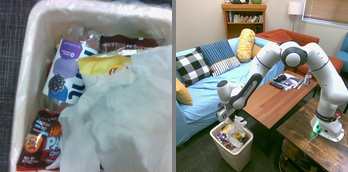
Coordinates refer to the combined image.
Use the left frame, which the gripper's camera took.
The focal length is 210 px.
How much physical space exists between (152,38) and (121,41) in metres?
0.058

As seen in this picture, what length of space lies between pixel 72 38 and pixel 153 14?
0.152m

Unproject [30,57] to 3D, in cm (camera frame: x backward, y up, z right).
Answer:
(-34.1, 4.5, -8.7)

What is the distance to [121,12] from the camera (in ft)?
1.172

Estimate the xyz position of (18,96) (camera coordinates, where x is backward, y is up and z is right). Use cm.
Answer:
(-33.2, -1.5, -10.1)

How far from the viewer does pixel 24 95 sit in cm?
33.5

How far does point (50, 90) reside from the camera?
1.234ft

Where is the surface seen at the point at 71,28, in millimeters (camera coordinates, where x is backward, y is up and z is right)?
(-412, 110, -27)

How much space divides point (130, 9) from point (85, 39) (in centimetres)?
9.7

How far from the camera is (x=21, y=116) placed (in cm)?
33.3

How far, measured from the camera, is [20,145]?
1.097 ft

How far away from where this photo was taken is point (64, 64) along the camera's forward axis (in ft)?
1.245

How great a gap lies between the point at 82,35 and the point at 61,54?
0.058m

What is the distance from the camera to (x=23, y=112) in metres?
0.333

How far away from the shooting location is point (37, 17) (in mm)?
349

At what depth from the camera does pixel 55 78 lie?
0.377 m

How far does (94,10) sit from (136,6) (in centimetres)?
6.9
